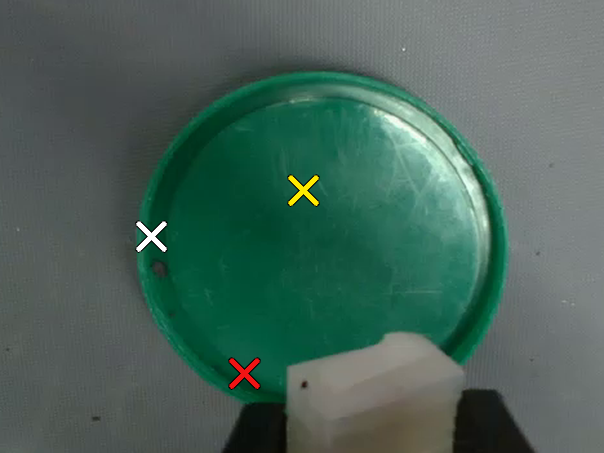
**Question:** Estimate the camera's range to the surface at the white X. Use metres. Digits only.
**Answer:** 0.190

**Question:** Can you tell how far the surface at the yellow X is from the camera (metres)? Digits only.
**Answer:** 0.186

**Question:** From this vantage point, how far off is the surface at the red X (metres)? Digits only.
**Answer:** 0.201

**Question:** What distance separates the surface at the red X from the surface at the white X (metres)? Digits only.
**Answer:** 0.043

